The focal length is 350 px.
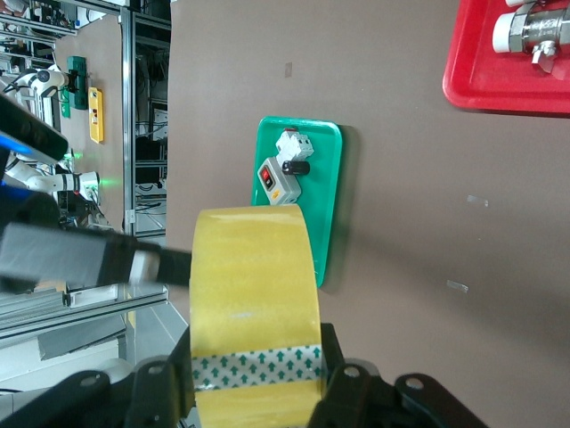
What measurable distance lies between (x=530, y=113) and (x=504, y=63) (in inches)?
2.72

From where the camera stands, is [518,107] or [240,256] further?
[518,107]

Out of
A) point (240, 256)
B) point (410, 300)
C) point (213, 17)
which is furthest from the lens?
point (213, 17)

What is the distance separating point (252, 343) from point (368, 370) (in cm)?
4.1

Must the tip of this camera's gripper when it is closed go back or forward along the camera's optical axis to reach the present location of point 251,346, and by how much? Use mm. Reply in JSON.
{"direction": "back", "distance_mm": 43}

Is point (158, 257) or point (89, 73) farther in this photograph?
point (89, 73)

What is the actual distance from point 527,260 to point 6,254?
0.52 metres

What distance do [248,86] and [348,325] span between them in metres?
0.62

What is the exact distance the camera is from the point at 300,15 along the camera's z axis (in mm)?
701

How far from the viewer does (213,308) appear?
12.4 cm

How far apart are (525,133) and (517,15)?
0.13m

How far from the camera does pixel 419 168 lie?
530 millimetres

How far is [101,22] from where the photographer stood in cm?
194.9

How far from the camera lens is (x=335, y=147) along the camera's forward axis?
0.63 metres

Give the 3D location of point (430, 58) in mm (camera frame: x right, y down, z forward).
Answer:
(210, -230, 500)

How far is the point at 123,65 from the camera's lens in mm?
1716

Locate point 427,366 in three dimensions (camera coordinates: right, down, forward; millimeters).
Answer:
(223, 241, 547)

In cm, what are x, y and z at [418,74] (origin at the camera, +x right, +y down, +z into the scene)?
(19.8, -21.3, 51.7)

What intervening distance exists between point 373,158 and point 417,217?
127 mm

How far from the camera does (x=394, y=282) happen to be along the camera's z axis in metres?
0.58

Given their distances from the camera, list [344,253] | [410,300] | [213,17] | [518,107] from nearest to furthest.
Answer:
[518,107]
[410,300]
[344,253]
[213,17]

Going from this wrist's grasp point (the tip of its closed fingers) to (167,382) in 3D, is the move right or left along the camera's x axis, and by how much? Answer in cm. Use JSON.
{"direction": "left", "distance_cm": 2.7}

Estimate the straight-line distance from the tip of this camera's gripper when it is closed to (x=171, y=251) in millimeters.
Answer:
116

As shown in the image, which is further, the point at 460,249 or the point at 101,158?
the point at 101,158

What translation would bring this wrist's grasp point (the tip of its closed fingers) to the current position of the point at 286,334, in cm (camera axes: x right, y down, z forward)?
(1.0, -1.7, -4.2)

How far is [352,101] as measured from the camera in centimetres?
61.8

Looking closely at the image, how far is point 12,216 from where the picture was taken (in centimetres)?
22.4
